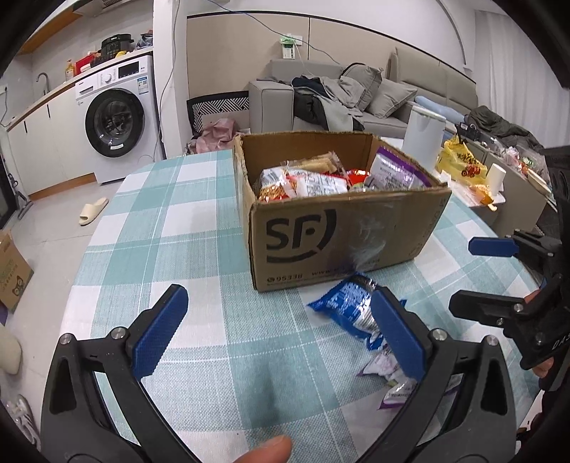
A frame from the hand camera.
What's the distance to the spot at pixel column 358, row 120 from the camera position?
57.8 inches
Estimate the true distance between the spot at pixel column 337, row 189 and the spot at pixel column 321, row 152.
4.8 inches
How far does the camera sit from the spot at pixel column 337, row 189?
9.4 inches
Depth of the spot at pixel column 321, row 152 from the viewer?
13.3 inches
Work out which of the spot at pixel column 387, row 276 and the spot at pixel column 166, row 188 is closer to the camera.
the spot at pixel column 387, row 276
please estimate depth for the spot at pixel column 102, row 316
7.6 inches
